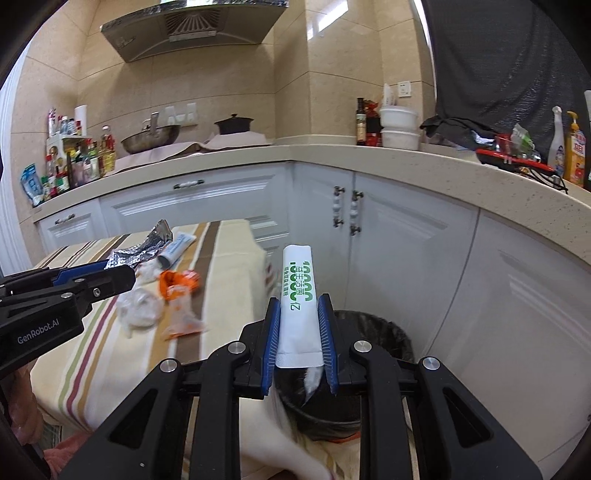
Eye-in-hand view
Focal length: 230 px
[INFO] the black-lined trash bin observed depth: 17.9 inches
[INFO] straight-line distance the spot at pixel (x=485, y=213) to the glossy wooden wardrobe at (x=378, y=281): Glossy wooden wardrobe not visible
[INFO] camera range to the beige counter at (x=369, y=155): 17.0 inches
